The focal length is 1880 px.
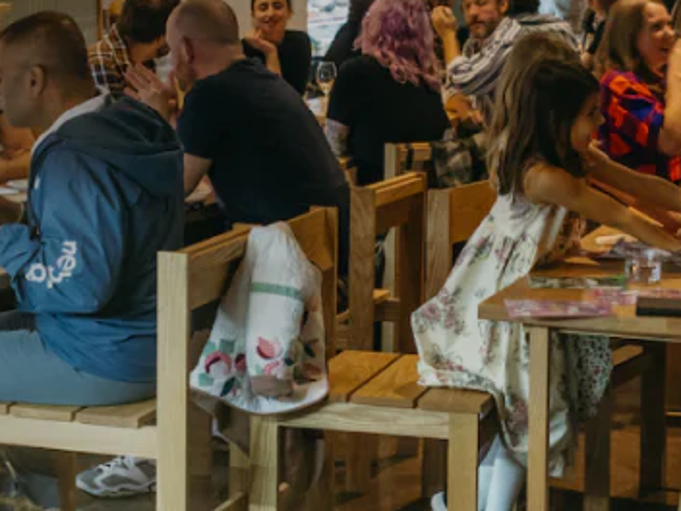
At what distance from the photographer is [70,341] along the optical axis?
3698 millimetres

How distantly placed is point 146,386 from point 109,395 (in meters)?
0.07

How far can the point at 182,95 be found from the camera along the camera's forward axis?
4924mm

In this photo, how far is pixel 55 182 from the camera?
3577mm

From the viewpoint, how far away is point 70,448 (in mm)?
3662

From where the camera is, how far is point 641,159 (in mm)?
5571

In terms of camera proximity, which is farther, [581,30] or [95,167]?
[581,30]

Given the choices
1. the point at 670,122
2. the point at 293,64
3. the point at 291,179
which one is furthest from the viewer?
the point at 293,64

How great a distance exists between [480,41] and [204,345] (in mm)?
3556

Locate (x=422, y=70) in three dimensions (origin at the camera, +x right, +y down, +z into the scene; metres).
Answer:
(0.26, -0.59, 5.96)

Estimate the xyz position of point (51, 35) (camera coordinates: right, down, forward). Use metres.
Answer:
(-0.60, -0.45, 3.85)

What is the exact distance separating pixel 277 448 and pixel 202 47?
1214 mm

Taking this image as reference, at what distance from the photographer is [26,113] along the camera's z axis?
3655 mm

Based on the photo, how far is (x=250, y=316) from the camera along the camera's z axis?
374 cm

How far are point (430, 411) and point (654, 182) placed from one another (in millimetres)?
1084

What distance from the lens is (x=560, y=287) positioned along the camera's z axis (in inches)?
148

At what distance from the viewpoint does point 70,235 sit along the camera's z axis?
3.59 meters

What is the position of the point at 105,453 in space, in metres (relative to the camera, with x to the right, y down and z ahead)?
(-0.46, 0.39, 3.68)

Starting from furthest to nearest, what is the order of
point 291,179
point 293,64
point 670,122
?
point 293,64 > point 670,122 > point 291,179

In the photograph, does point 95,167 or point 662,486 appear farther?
point 662,486

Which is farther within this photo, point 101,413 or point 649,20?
point 649,20

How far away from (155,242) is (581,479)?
1.55 metres

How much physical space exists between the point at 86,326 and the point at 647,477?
170 cm
